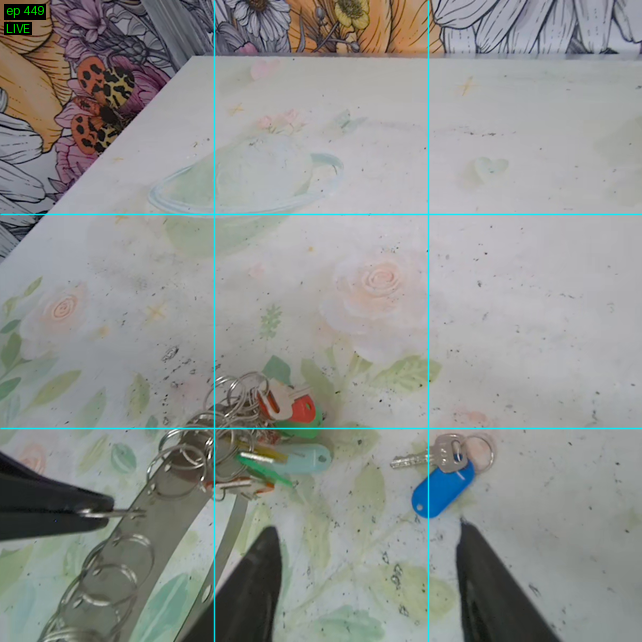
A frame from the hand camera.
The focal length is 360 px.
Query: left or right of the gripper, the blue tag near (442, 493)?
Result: Going by the photo, right.
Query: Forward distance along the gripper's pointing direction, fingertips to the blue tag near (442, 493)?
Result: Estimated 10.7 cm.
